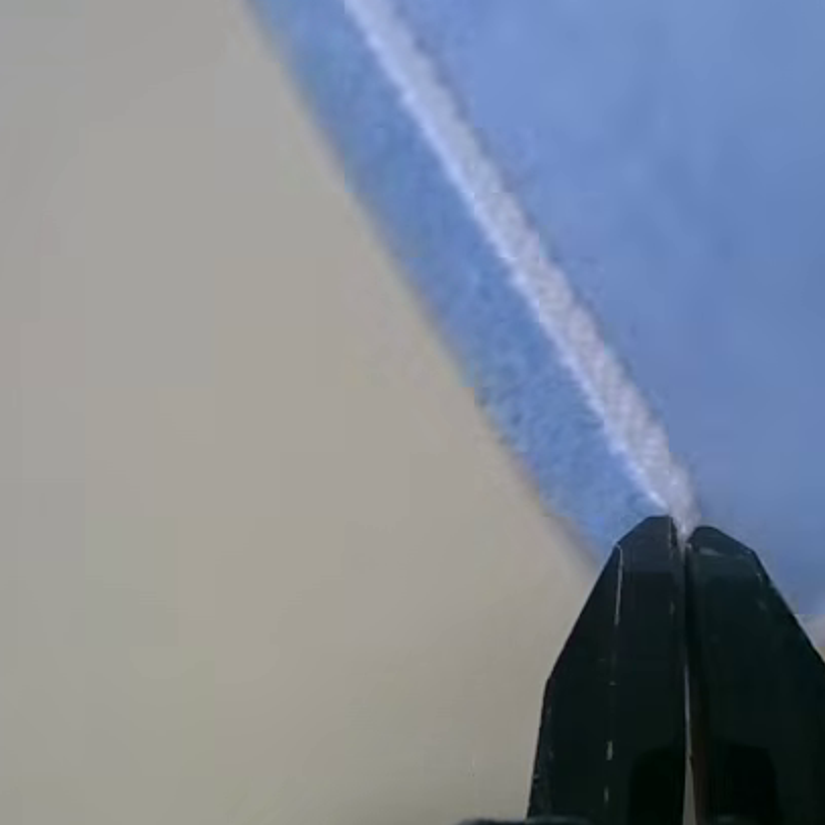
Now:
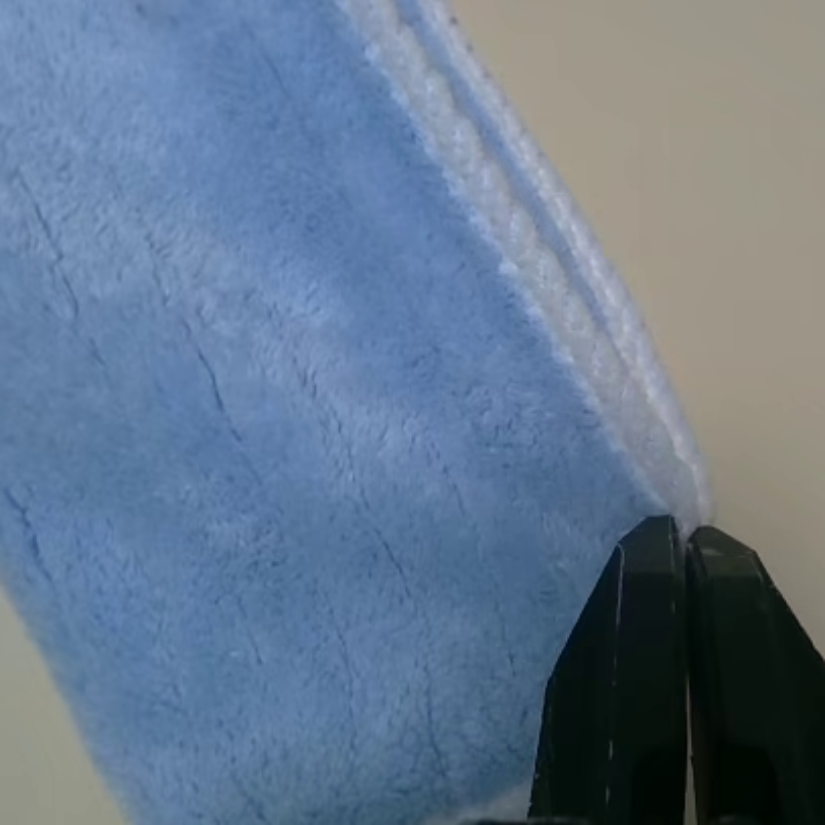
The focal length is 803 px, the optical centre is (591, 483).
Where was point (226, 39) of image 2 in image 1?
out of view
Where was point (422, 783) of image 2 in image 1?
hidden
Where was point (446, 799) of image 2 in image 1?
hidden
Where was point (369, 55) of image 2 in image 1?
out of view
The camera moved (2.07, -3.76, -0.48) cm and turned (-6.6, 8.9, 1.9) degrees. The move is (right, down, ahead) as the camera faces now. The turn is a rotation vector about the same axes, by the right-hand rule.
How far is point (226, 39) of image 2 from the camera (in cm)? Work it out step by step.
Same point in image 1: out of view, so can't triangulate
Depth ≈ 13.6 cm
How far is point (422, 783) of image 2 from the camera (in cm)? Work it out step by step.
Same point in image 1: hidden, so can't triangulate
Depth ≈ 13.0 cm
